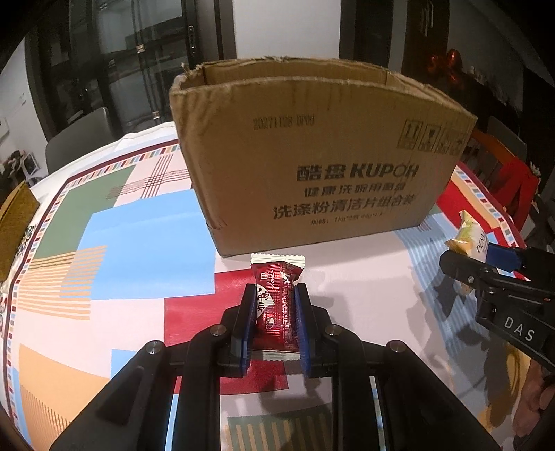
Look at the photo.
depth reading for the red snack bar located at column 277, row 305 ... 10.5 cm
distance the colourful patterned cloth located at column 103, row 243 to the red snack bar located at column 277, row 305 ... 24.8 cm
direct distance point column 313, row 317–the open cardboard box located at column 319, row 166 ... 9.0 cm
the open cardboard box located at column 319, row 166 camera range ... 12.7 cm
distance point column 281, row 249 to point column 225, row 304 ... 7.2 cm
